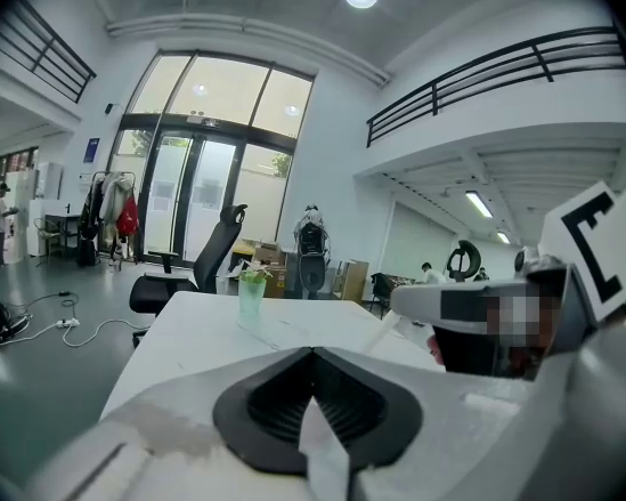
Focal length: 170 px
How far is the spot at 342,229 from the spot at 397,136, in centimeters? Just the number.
179.2

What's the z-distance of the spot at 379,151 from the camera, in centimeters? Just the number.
250.5

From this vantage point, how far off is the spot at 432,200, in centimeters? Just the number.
365.6

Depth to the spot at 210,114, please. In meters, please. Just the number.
2.289

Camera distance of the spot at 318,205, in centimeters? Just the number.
296.4

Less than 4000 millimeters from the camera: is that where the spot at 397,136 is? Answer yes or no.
Yes.

